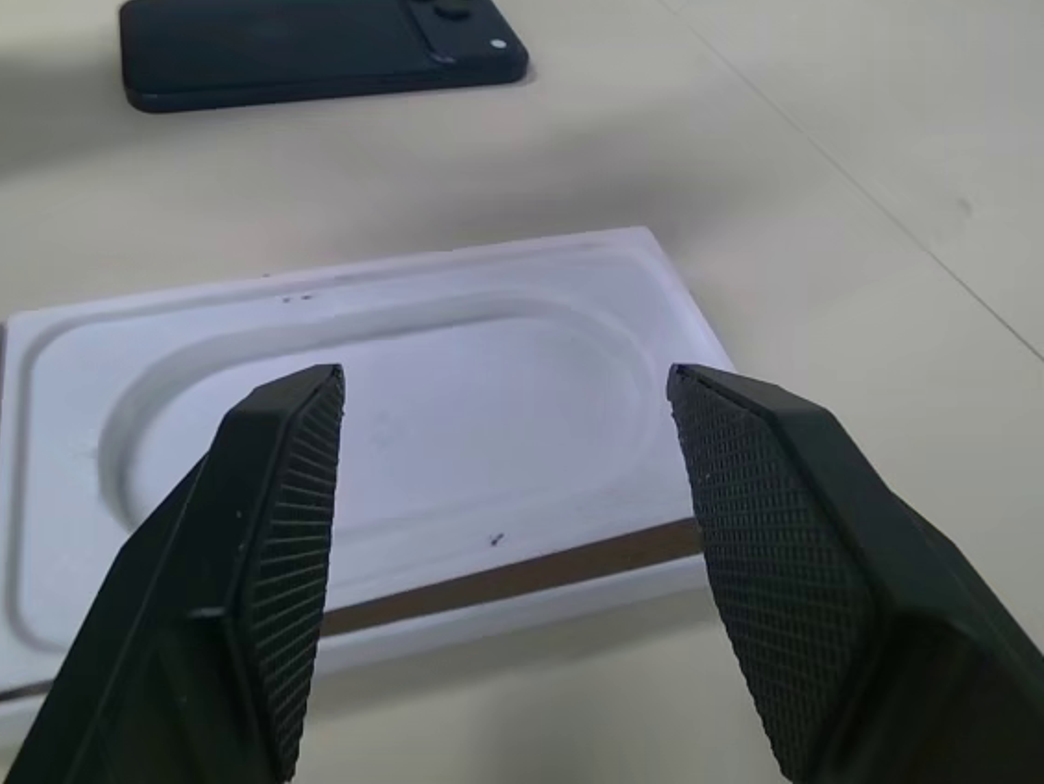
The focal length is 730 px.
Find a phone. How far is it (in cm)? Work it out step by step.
Pixel: (220, 49)
Edges: (123, 56), (512, 32)
Size in pixels = √((512 - 123)² + (56 - 32)²) = 390 px
Real size ≈ 15.5 cm
Distance = focal length × real size / size in pixels = 730 × 15.5 / 390 = 29.0 cm
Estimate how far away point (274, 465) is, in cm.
7.1
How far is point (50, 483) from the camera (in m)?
0.153
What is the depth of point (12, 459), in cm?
15.4
